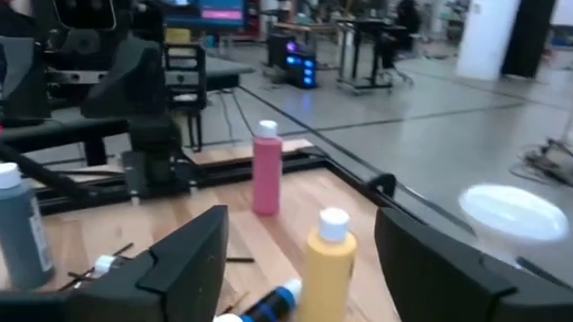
wrist cam: the white-capped blue bottle at pixel x=274, y=307 above or below the jaws' center line, how far
For the arm to point straight at the white-capped blue bottle at pixel x=274, y=307, its up/down shift in the gripper's own frame is 24.5 cm down.
How far should the hand move laterally to line up with the white-capped blue bottle at pixel x=274, y=307?
The lateral move that lines the hand up with the white-capped blue bottle at pixel x=274, y=307 is 0.4 cm to the left.
In image terms, is the round white cap at pixel x=4, y=174 left of the end effector?
yes
Would the white-capped blue bottle at pixel x=274, y=307 remain out ahead of the end effector after it moves 10 cm forward?
yes
